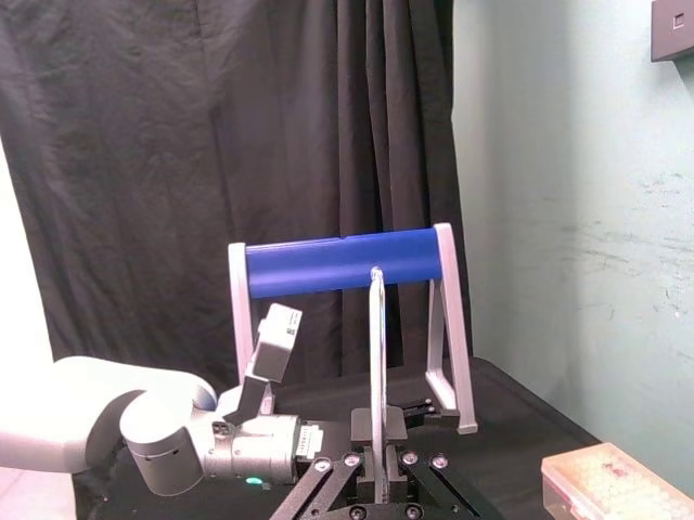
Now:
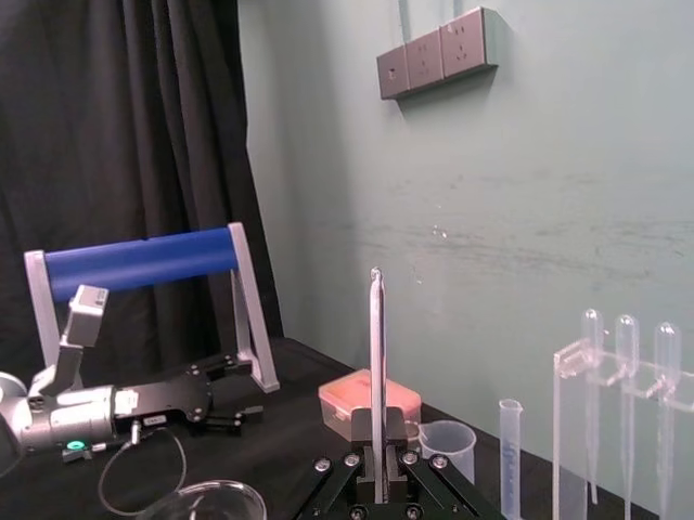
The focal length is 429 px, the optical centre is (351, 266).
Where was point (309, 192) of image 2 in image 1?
[518, 184]
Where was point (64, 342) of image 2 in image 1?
[250, 373]
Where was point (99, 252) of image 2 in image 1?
[295, 249]
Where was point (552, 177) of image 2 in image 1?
out of view
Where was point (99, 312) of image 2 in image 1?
[289, 344]
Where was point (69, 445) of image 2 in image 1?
[248, 480]
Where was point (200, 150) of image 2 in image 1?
[402, 135]
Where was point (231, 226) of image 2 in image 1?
[438, 228]
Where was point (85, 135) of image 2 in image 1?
[292, 124]
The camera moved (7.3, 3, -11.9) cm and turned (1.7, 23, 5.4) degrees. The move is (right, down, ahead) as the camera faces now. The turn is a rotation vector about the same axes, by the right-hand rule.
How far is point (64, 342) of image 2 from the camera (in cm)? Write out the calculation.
Match in image 1: (250, 373)
Lens distortion: small
With the camera's turn undone = (250, 373) rotated by (-1.7, -23, -5.4) degrees = (50, 430)
Parallax in y = 430 − 342 = 88 px
Pixels from centre = 430 − 266 = 164 px
Depth = (focal length × move down − pixels from centre × move ahead) / parallax = (429 × 3 − 164 × (-11.9)) / 88 = (1287 − (-1951.6)) / 88 = 3238.6 / 88 = 36.8 cm
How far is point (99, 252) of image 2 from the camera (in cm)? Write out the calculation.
Match in image 1: (295, 249)
Lens distortion: small
With the camera's turn undone = (295, 249) rotated by (-1.7, -23, -5.4) degrees = (98, 275)
Parallax in y = 275 − 252 = 23 px
Pixels from centre = 275 − 266 = 9 px
Depth = (focal length × move down − pixels from centre × move ahead) / parallax = (429 × 3 − 9 × (-11.9)) / 23 = (1287 − (-107.1)) / 23 = 1394.1 / 23 = 60.6 cm
